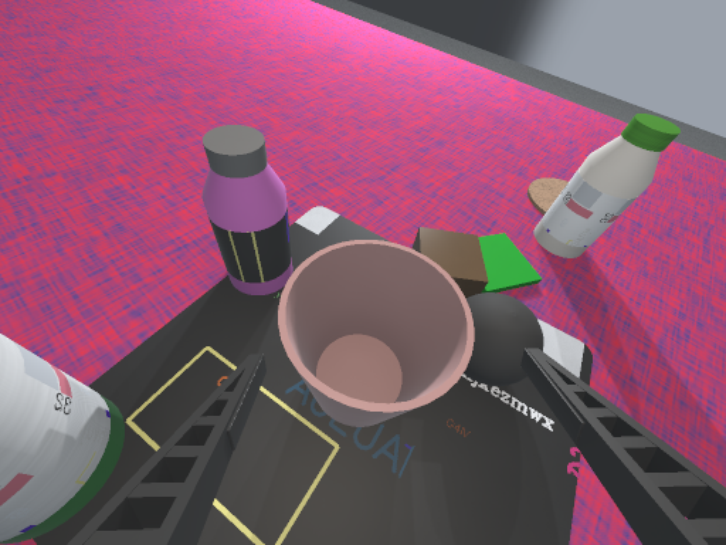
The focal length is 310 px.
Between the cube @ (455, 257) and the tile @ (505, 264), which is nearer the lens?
The cube
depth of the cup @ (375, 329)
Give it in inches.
8.2in
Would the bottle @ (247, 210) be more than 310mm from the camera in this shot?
No
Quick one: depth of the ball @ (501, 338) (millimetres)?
168mm
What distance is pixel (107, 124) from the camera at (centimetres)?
34.3cm
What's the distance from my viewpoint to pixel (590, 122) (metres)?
0.511m
